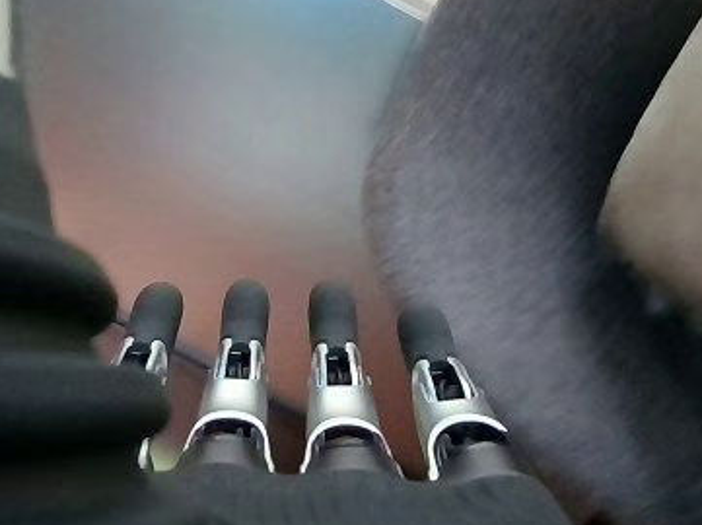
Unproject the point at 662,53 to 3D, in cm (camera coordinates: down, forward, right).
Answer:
(-25.8, 77.6, 37.1)

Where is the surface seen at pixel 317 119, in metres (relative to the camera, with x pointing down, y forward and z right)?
(-0.251, 1.037, -0.057)

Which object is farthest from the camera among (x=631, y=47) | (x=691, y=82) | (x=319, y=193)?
(x=319, y=193)

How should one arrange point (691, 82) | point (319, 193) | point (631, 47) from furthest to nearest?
point (319, 193) > point (631, 47) > point (691, 82)

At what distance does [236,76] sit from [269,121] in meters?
0.098

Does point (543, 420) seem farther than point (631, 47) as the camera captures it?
No

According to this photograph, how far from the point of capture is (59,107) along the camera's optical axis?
3.461ft

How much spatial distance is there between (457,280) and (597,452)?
0.196 metres

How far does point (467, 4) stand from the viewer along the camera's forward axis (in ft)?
2.738

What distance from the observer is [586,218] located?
787mm

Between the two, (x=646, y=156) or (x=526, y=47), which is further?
(x=526, y=47)

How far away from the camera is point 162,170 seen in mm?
1088

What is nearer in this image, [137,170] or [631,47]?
[631,47]

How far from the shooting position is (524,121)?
82.6 centimetres

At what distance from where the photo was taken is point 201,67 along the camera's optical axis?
1.018 metres

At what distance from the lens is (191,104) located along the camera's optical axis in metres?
1.041

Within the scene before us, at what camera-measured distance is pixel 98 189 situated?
1.107m

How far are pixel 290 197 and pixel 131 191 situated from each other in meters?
0.308

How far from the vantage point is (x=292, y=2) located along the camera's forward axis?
38.31 inches

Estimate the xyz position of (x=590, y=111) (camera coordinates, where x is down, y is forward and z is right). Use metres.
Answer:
(-0.197, 0.813, 0.300)

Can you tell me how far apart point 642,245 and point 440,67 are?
379mm

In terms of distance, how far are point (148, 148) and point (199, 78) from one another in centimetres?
16.6

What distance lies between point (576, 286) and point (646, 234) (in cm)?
11.3
